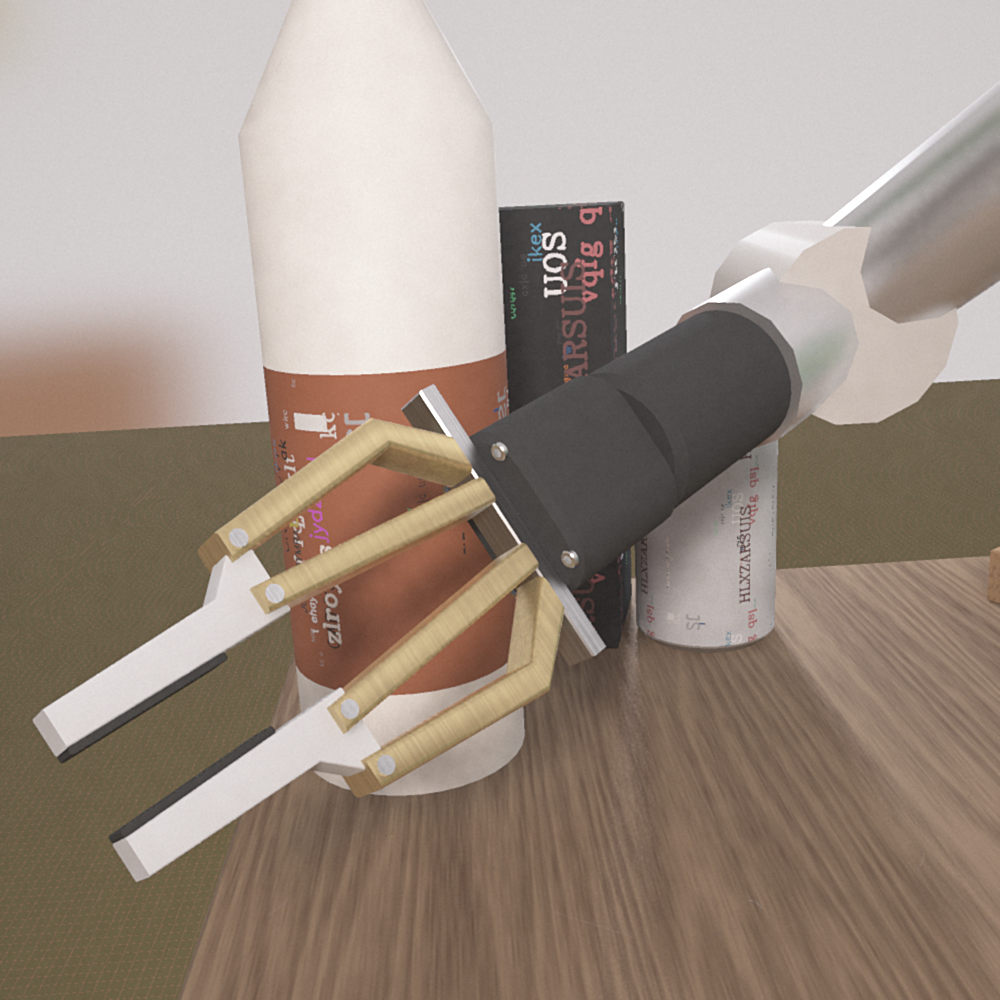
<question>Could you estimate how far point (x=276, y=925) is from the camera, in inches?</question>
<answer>13.3</answer>
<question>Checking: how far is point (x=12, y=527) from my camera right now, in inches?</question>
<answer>136.9</answer>
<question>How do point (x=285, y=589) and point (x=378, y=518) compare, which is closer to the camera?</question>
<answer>point (x=285, y=589)</answer>
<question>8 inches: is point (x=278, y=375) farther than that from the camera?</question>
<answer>yes</answer>
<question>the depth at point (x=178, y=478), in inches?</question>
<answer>156.9</answer>
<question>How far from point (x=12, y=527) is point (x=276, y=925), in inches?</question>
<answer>136.3</answer>
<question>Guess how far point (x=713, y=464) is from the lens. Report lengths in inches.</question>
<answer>13.3</answer>
